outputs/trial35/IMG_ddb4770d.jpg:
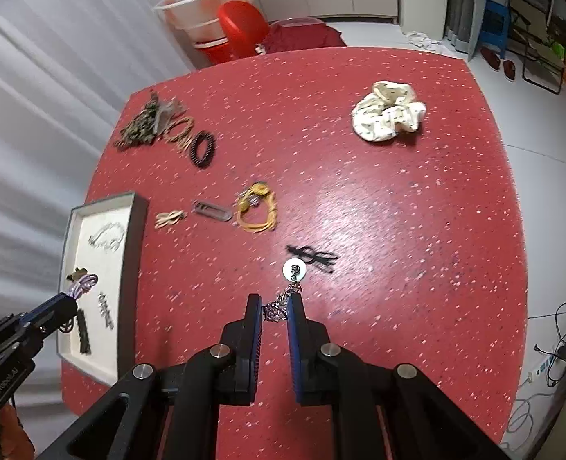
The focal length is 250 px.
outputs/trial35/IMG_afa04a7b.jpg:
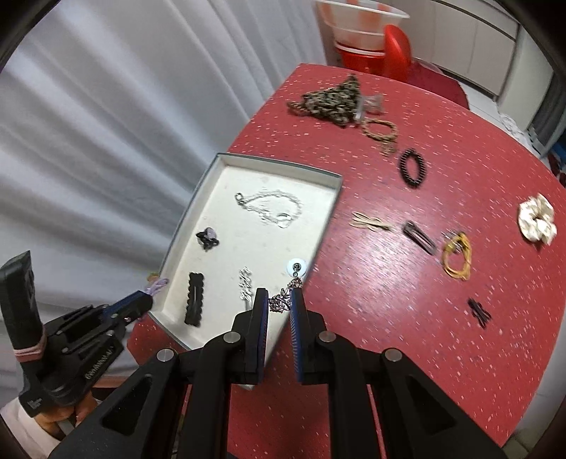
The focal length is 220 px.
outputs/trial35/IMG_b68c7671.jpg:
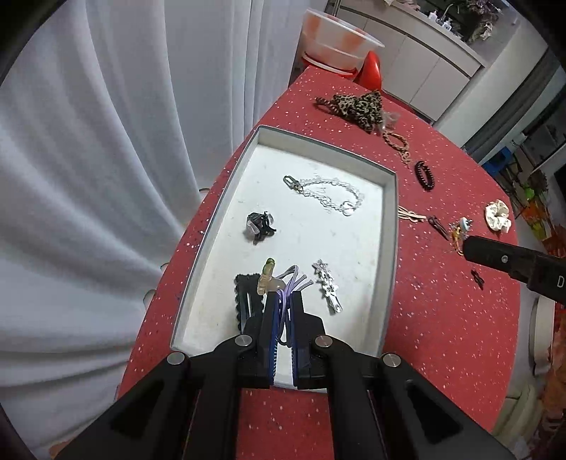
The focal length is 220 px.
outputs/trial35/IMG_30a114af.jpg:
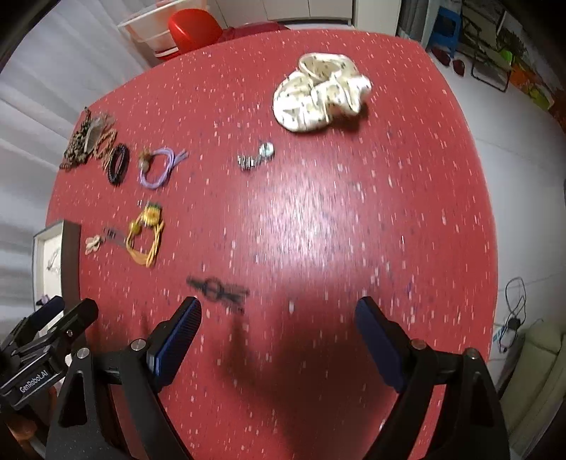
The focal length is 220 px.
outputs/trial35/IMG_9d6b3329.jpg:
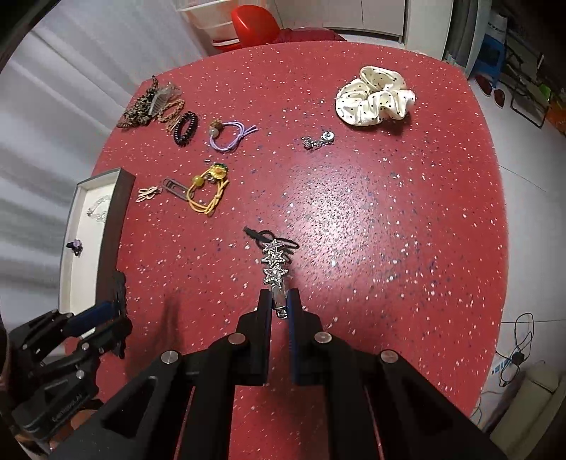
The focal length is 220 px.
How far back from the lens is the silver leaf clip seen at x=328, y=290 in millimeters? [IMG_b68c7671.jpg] 238mm
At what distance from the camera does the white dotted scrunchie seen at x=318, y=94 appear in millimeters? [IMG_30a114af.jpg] 155mm
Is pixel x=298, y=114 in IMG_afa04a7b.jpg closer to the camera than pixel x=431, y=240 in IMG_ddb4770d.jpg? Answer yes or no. no
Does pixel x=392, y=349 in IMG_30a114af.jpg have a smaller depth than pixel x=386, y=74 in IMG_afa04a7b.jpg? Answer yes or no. yes
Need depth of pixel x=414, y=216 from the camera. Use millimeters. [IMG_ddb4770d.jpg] 251mm
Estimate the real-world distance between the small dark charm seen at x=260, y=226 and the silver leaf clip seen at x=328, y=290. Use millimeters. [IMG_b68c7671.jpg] 103mm
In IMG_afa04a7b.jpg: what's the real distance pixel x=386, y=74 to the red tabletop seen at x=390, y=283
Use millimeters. 763mm
